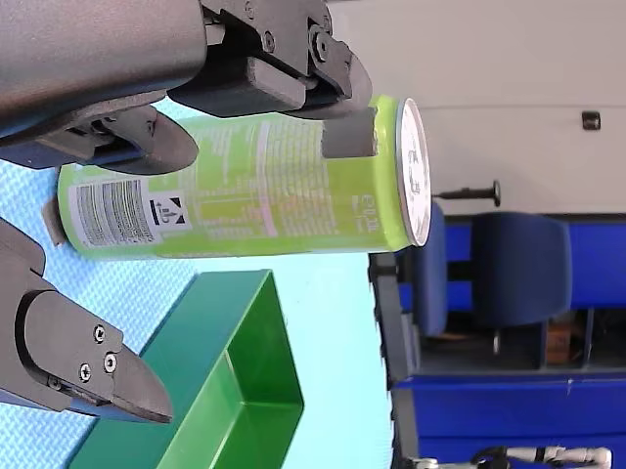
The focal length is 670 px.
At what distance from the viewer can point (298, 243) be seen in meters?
0.231

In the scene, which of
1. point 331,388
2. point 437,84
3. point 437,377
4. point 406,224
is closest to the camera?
point 406,224

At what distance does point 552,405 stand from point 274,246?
10.098 feet

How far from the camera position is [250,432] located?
40.1cm

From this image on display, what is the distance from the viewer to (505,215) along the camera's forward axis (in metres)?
2.357

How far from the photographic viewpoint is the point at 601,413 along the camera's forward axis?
281.3cm

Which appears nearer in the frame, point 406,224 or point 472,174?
point 406,224

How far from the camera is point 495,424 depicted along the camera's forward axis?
3.068m

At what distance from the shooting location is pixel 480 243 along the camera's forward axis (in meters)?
2.443

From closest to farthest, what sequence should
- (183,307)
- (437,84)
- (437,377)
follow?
(183,307) → (437,84) → (437,377)

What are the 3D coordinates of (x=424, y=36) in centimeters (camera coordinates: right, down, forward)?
(59.7, -87.7, 229.9)

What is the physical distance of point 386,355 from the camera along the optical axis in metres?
3.162

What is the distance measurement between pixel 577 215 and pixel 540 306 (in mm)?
467

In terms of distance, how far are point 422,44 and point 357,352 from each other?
1941 mm

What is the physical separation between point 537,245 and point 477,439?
127.9 cm

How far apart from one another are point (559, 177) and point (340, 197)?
8.238 ft

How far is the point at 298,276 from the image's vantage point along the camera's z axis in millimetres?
534

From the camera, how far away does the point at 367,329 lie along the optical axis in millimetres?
733

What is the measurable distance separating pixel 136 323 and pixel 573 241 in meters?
2.618

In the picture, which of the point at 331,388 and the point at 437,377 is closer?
the point at 331,388

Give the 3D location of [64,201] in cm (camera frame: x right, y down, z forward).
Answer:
(-8.1, -2.6, 25.2)

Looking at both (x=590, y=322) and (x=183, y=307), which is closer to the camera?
(x=183, y=307)

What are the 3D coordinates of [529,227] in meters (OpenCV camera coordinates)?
(1.000, -0.155, 2.327)
